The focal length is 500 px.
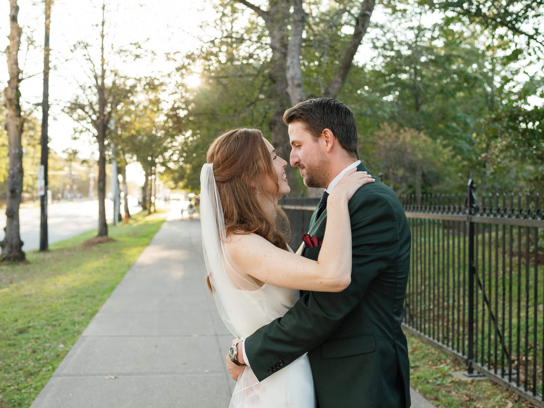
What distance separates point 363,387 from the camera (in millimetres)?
1925

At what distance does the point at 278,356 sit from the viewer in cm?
202

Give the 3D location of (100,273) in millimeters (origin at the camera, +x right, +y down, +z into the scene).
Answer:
(-3959, 1600, 11574)

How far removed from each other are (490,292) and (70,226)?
28377 millimetres

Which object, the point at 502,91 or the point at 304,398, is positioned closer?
the point at 304,398

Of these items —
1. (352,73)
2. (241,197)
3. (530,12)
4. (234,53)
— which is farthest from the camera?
(352,73)

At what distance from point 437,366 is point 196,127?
1311cm

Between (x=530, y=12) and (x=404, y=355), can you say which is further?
(x=530, y=12)

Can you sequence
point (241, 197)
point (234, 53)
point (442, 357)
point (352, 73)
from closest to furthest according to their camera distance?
point (241, 197) → point (442, 357) → point (234, 53) → point (352, 73)

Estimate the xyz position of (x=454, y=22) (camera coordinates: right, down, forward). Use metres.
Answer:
(3.40, -3.38, 9.32)

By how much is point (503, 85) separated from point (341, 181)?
32.4 feet

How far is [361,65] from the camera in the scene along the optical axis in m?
18.6

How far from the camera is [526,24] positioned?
7.95 metres

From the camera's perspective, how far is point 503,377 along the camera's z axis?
4.73 meters

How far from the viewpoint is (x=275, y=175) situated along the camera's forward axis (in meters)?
2.29

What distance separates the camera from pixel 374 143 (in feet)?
67.5

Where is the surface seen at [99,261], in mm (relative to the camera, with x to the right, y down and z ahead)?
(-4616, 1550, 13376)

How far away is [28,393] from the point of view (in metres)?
4.54

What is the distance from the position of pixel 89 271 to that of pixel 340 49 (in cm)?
891

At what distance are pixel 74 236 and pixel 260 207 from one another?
22.3m

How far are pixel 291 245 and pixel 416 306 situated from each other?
3304 mm

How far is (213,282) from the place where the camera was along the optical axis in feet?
7.90

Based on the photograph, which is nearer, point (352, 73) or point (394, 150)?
point (352, 73)
